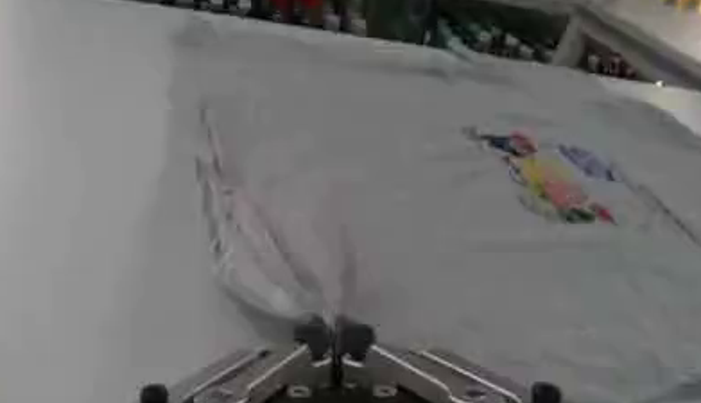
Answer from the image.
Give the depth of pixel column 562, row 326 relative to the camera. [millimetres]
About 350 mm

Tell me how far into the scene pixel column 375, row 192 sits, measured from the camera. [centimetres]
About 41.7 cm

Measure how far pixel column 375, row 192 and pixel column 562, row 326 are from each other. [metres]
About 0.145 m

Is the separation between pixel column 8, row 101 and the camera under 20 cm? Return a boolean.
False

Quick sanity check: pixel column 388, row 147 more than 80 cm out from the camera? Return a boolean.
False

